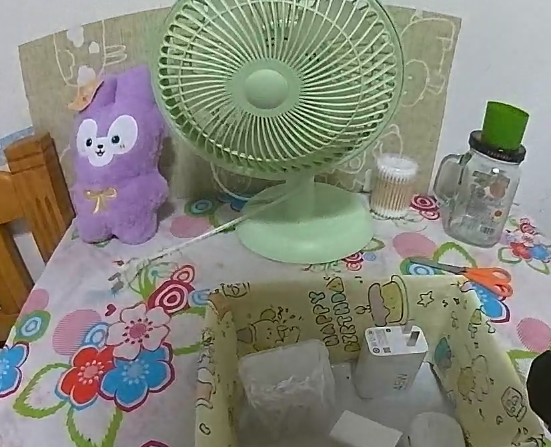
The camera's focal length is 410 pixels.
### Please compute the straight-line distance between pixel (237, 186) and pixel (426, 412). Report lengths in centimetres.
Around 41.6 centimetres.

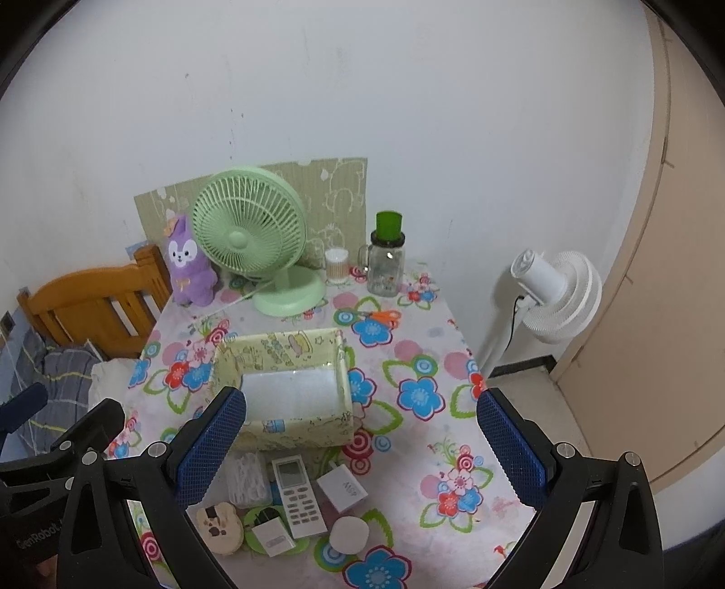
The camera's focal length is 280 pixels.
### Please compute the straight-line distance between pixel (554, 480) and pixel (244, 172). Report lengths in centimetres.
Around 45.5 centimetres.

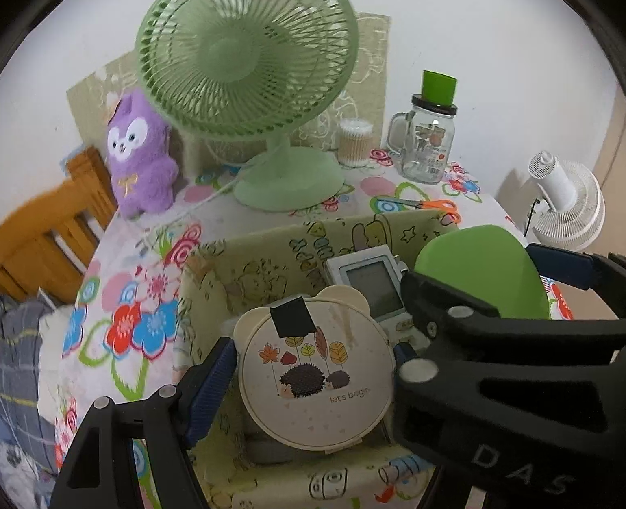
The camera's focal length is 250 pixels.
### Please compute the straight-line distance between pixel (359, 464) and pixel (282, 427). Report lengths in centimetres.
Around 3.9 centimetres.

